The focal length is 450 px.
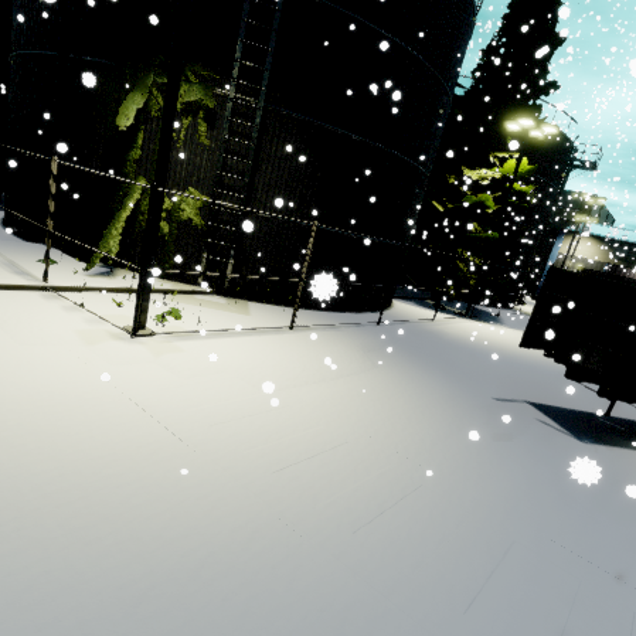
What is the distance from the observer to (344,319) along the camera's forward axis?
1659 cm

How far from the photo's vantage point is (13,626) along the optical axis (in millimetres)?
3248

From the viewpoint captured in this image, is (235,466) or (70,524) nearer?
(70,524)

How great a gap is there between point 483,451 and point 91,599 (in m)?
7.02

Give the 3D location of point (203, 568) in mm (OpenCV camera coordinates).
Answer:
(-1106, 2426, 4192)

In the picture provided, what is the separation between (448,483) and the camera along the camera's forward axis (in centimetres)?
694

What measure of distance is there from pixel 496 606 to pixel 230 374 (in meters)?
6.10

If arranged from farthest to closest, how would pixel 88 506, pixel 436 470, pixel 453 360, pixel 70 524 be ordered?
pixel 453 360, pixel 436 470, pixel 88 506, pixel 70 524

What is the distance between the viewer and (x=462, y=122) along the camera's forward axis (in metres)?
29.3

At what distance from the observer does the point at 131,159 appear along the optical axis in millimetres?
14093

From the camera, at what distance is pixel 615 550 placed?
20.5 feet

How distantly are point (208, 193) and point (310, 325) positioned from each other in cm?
522

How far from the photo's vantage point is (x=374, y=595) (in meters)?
4.37

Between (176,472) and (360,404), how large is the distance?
4.55 metres

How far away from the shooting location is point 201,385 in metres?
8.27

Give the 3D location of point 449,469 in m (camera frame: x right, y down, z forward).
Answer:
(2.19, 2.55, 7.41)

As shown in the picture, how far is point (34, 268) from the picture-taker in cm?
1240

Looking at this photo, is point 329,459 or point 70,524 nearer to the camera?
point 70,524

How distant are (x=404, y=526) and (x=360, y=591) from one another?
1.41m

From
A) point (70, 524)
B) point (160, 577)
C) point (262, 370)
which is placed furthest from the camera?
point (262, 370)

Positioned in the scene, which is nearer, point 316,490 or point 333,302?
point 316,490

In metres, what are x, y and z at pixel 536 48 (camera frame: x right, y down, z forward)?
(11.38, -13.92, 24.84)

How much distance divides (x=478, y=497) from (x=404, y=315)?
14299 mm
